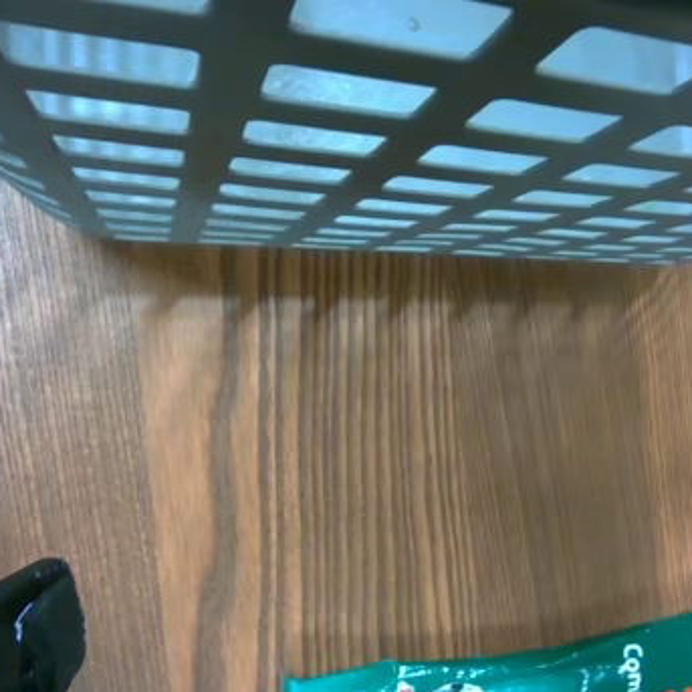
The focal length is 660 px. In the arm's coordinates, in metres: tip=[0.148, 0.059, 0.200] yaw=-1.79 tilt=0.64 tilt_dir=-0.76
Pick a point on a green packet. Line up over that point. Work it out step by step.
Green packet: pixel (624, 678)
Going straight down, the gripper lands at: (222, 474)
Error right in the picture ≈ 0.208 m
Error up in the picture ≈ -0.109 m
Picture right, in the arm's axes = (cos(yaw), sin(yaw)) = (cos(-1.79), sin(-1.79)) = (-0.217, -0.976)
Picture up, in the arm's axes = (-sin(yaw), cos(yaw)) = (0.976, -0.217)
Move = error right · picture right + error up · picture up = 0.208 · (-0.217, -0.976) + (-0.109) · (0.976, -0.217) = (-0.152, -0.179) m
Target = tip + move = (0.148, 0.059) + (-0.152, -0.179) = (-0.004, -0.120) m
Length of the move = √((-0.152)² + (-0.179)²) = 0.235 m
Lined up to begin with (within 0.02 m)? 0.235 ≥ 0.02, so no
